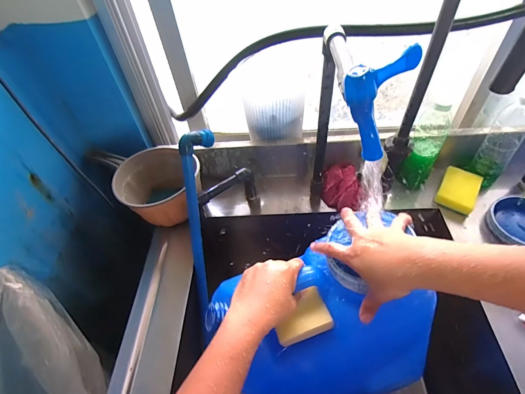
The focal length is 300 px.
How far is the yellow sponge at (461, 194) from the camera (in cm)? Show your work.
Endpoints: (468, 171), (451, 210)
Real size ≈ 9.1 cm
Size in the image = √((468 − 451)² + (210 − 171)²) = 43 px
Distance from the camera = focal length × real size ÷ size in the image = 300 × 9.1 ÷ 43 = 63.5 cm
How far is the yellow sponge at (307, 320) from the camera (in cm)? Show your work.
Endpoints: (275, 329), (326, 307)
Real size ≈ 7.7 cm
Size in the image = √((326 − 275)² + (329 − 307)²) = 56 px
Distance from the camera = focal length × real size ÷ size in the image = 300 × 7.7 ÷ 56 = 41.2 cm
